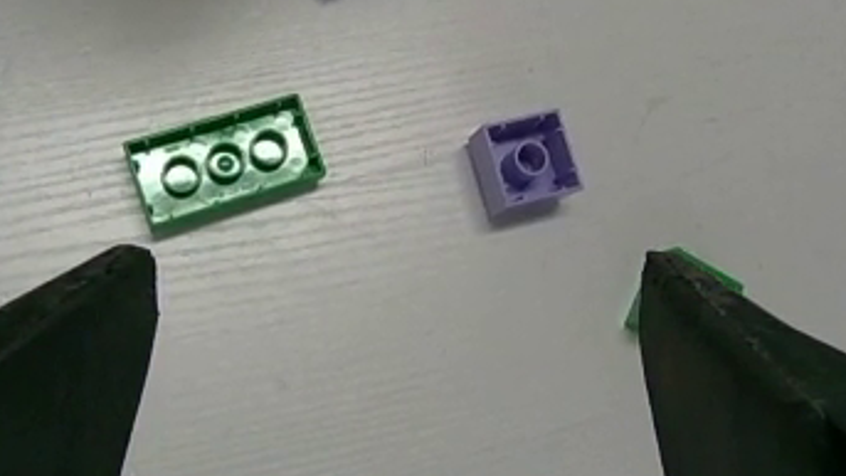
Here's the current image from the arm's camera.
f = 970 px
Input: Does the small green brick at (218,166) measure wider than 50mm across?
Output: no
Input: Estimate the actual length of the small green brick at (218,166). In millimetres, please.
Output: 63mm
Input: Along the viewing direction, how far away is the small green brick at (218,166), in millimetres?
Output: 341mm
